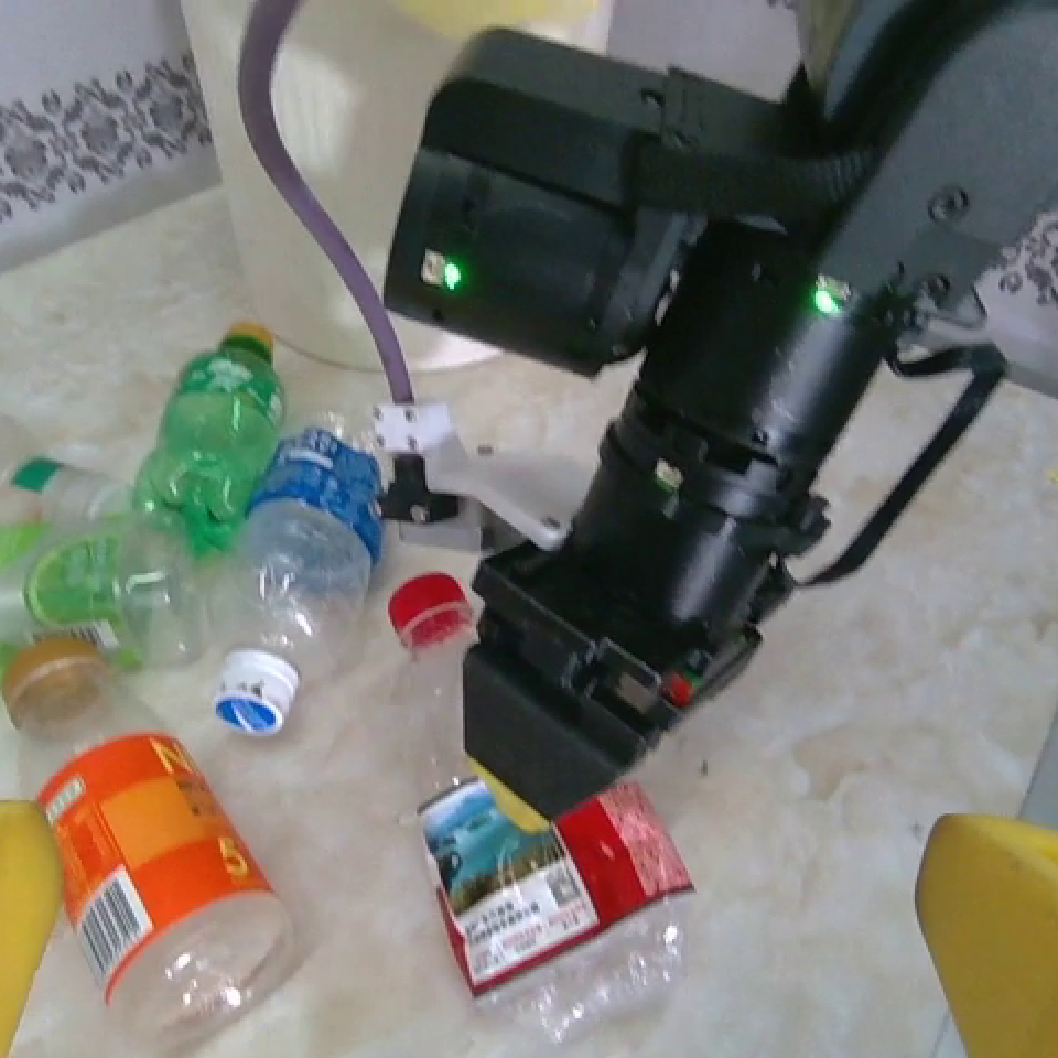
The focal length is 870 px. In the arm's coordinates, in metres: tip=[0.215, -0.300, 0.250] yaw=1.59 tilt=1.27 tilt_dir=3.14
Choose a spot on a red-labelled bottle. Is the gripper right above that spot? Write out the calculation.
Red-labelled bottle: pixel (567, 900)
Going straight down, the gripper lands: below the picture
Gap right in the picture ≈ 0.040 m
Gap up in the picture ≈ 0.078 m
Picture right, in the arm's axes = (cos(yaw), sin(yaw)) = (cos(1.59), sin(1.59)) = (-0.019, 1.000)
Picture up, in the arm's axes = (-sin(yaw), cos(yaw)) = (-1.000, -0.019)
Move = gap right × picture right + gap up × picture up = 0.040 × (-0.019, 1.000) + 0.078 × (-1.000, -0.019) = (-0.079, 0.039) m
Target = tip + move = (0.215, -0.300) + (-0.079, 0.039) = (0.136, -0.261) m
Distance to move = √((-0.079)² + 0.039²) = 0.088 m
Lined up (within 0.02 m)? 0.088 ≥ 0.02, so no
